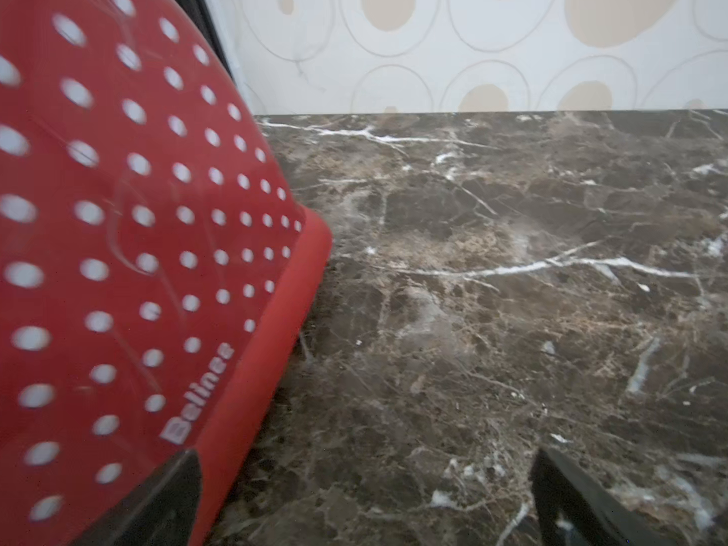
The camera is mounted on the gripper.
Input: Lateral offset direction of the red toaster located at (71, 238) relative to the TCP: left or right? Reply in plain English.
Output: With respect to the fingers, the red toaster located at (71, 238) is located on the left.
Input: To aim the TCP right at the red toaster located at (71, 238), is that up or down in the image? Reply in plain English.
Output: In my own camera frame, to point at the red toaster located at (71, 238) I have to go up.
